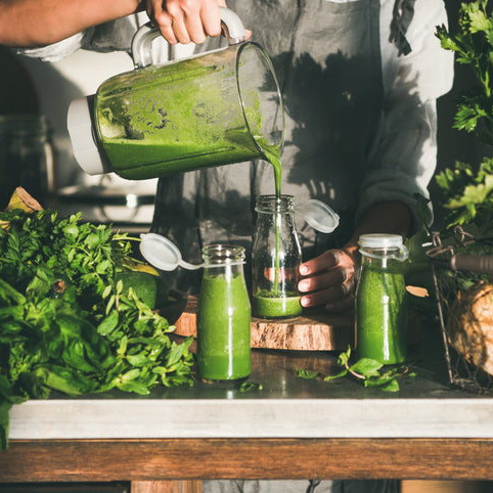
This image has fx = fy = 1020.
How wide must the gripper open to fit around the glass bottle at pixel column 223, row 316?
5.9 centimetres
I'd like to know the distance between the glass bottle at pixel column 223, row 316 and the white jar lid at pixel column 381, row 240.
19.4 centimetres
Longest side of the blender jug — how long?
26.0 centimetres
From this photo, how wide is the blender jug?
17.8 centimetres
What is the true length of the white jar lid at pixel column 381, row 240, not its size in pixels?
4.9 centimetres
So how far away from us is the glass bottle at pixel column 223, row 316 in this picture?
110.2 centimetres
